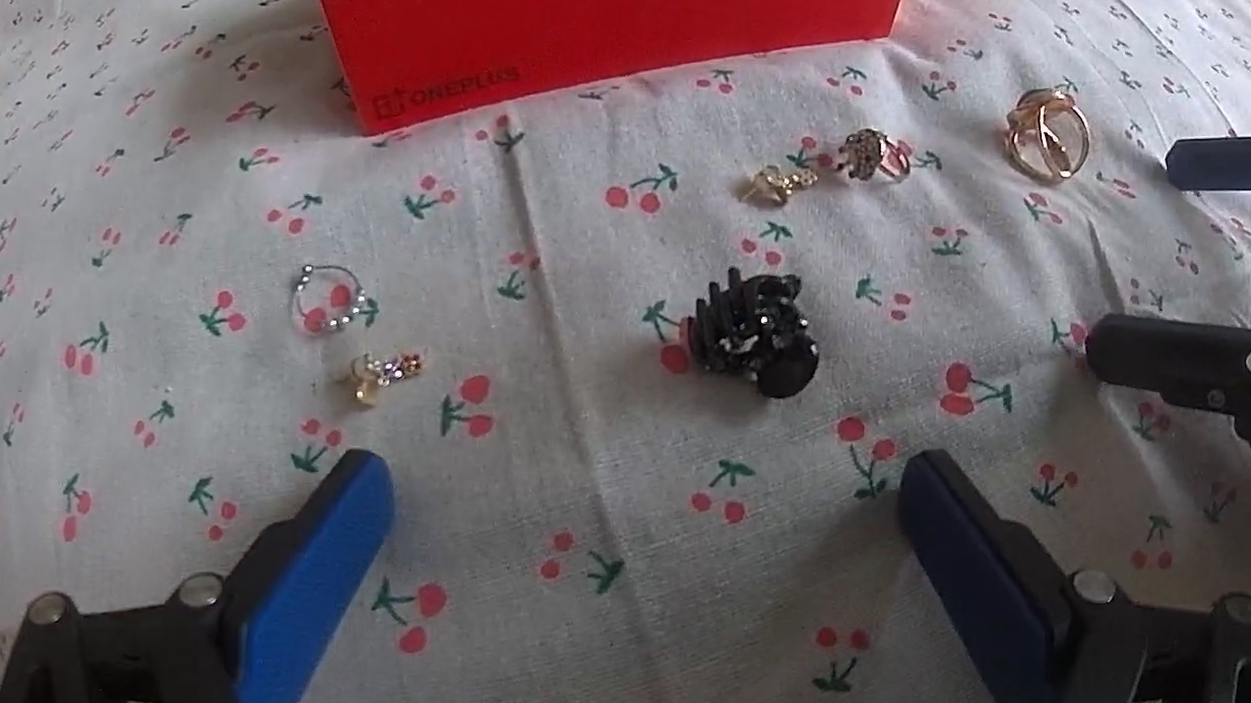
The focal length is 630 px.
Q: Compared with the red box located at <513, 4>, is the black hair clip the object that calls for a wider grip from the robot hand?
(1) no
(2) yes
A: (1) no
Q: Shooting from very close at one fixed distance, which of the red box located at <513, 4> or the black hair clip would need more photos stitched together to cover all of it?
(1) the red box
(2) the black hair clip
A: (1) the red box
